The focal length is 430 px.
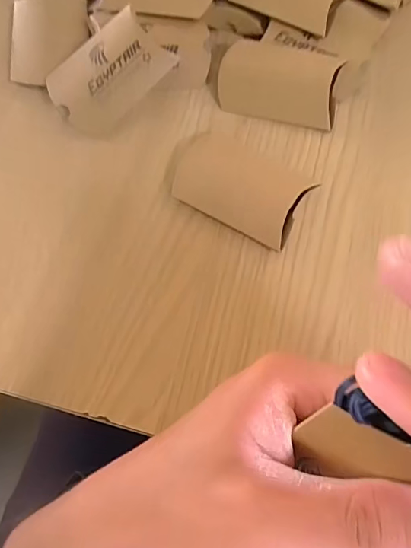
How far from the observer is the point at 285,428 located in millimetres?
144

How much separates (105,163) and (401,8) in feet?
0.892

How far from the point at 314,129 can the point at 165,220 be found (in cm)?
12.7

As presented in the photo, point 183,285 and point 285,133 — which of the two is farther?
point 285,133

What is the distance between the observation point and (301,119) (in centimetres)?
30.9

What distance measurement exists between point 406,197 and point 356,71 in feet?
0.337

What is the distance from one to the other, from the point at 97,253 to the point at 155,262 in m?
0.039

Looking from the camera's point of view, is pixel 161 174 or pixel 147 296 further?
pixel 161 174

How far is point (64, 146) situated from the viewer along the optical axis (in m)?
0.308

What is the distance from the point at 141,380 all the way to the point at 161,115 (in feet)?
0.617

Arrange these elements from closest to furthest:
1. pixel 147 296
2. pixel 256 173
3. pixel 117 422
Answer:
pixel 117 422
pixel 147 296
pixel 256 173

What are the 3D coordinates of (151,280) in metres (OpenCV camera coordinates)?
(-0.034, 0.004, 0.272)

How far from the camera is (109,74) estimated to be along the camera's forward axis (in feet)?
0.984

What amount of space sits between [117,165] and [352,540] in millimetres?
255

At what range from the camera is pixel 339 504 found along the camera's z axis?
12.6cm

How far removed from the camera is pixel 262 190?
29.0cm

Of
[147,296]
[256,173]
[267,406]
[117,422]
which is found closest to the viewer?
[267,406]

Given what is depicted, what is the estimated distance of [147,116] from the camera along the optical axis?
1.016 ft

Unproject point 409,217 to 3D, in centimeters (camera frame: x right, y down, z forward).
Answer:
(13.5, -3.7, 28.5)

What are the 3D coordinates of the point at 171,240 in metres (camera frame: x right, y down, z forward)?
(-0.022, -0.022, 0.281)

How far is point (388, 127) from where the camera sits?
1.032 feet

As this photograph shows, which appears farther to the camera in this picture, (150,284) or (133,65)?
(133,65)

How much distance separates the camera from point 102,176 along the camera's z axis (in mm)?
298
